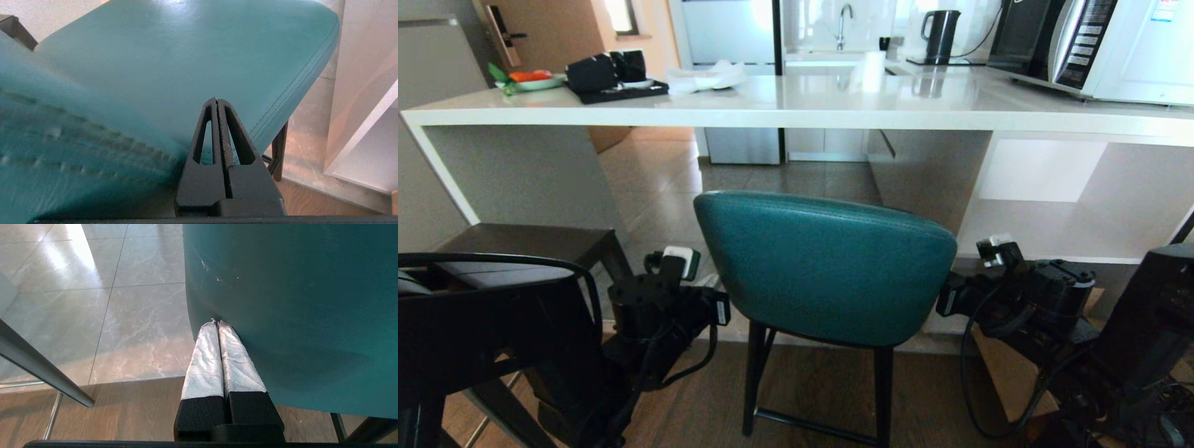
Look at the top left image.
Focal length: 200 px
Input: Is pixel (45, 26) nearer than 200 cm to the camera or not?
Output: Yes
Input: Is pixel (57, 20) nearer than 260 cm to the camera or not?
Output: Yes
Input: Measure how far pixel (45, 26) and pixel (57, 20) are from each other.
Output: 7.6 cm
